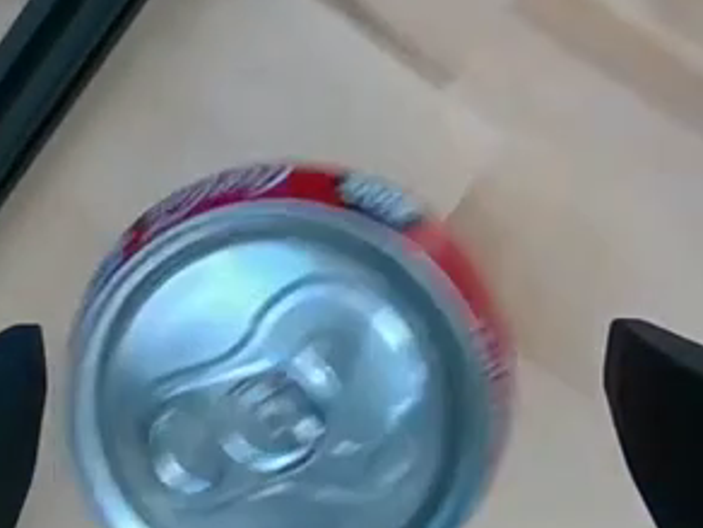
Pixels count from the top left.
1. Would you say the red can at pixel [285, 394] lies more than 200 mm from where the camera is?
no
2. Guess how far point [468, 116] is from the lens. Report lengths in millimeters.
219
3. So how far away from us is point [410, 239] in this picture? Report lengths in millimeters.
107
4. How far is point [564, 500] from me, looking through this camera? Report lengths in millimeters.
226
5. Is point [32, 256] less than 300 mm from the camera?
yes
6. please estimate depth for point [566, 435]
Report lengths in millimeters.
225
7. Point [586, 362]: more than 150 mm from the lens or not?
yes
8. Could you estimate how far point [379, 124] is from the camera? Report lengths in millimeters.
220
